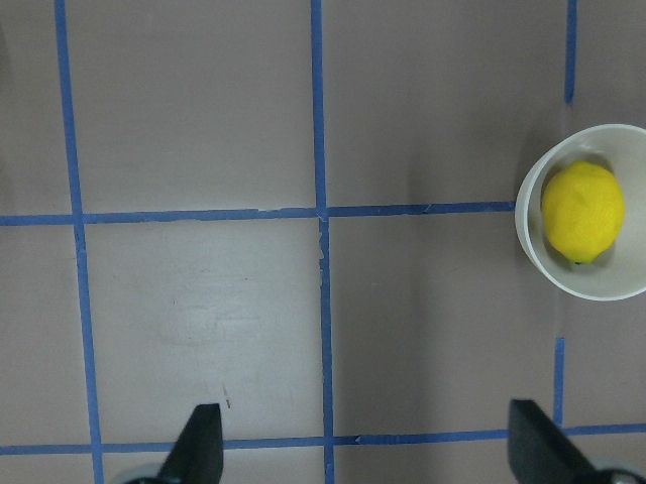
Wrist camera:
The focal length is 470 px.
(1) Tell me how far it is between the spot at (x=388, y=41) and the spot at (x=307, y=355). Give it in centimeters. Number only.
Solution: 31.8
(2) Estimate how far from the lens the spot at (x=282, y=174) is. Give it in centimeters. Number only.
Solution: 45.9
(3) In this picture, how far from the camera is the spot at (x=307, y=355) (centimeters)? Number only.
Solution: 48.9
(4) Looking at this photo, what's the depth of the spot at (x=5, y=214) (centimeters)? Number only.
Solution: 46.0
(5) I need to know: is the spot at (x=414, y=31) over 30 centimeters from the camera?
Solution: Yes.
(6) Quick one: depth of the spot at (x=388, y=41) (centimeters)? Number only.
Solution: 43.9
